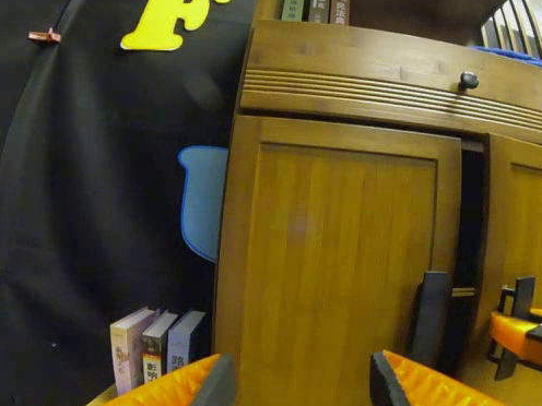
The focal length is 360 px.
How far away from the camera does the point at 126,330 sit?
49.3 centimetres

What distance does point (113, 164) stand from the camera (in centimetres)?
80.1

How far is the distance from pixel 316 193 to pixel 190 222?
49.3cm

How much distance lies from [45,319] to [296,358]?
2.362 feet

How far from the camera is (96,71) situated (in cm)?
80.6

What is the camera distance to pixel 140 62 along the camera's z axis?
831 mm

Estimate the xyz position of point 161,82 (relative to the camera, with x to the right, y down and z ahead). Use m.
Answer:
(-0.292, -0.353, 0.832)

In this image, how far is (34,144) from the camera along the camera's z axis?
0.747 meters

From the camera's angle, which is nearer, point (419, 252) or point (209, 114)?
point (419, 252)

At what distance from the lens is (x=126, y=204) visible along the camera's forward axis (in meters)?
0.801

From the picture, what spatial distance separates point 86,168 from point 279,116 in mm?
607

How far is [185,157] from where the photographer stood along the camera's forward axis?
830 millimetres

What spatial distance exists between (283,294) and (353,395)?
0.627 feet

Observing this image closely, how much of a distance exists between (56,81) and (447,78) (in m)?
0.930

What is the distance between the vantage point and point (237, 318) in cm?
38.5

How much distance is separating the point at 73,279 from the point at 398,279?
759 millimetres

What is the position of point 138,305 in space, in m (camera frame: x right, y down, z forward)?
(-0.331, 0.286, 0.788)

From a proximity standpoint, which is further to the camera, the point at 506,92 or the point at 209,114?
the point at 209,114

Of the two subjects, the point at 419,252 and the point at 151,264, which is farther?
the point at 151,264

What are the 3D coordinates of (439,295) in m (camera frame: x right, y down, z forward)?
(0.193, 0.124, 0.359)

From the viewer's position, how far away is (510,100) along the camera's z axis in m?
0.377
